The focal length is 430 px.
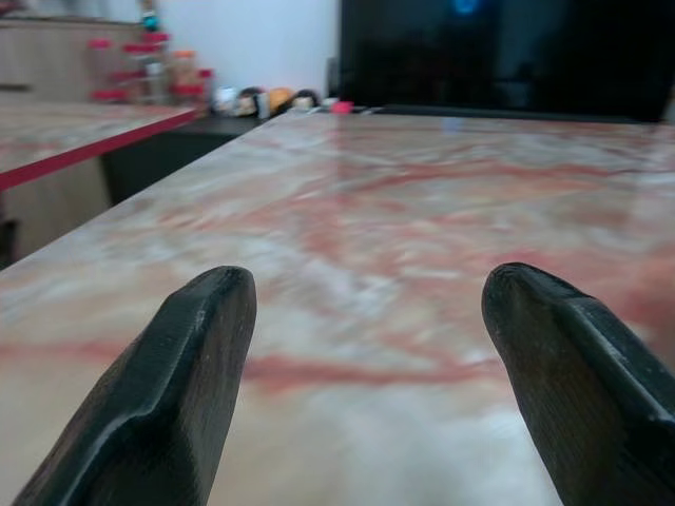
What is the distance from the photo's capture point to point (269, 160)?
0.559 metres

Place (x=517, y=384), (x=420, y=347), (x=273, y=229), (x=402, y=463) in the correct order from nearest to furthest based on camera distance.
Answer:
(x=517, y=384)
(x=402, y=463)
(x=420, y=347)
(x=273, y=229)

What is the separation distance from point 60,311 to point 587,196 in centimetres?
45.8

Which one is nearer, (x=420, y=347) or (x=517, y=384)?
(x=517, y=384)

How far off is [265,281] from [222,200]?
0.169 metres

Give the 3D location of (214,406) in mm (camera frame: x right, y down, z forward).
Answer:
(-21, 26, 72)

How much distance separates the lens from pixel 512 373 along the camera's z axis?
3.68 inches

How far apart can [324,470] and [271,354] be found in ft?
0.231

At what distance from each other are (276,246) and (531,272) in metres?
0.248

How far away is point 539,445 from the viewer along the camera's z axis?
0.080m

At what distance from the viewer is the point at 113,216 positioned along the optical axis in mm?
377

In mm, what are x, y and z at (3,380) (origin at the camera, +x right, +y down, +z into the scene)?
(-155, 57, 196)

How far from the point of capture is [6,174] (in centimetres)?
51.6

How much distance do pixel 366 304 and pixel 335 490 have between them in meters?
0.120

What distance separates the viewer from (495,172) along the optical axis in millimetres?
507

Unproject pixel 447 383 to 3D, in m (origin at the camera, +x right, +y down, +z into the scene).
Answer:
(0.048, 0.059, 0.197)

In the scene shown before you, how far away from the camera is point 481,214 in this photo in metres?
0.386

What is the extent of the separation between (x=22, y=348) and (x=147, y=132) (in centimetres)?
68.4

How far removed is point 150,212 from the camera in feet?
1.268

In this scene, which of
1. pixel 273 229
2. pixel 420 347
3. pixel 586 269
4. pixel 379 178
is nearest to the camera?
pixel 420 347

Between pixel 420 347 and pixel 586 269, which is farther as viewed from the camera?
pixel 586 269

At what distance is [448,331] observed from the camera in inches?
9.10

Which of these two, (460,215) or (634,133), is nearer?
(460,215)
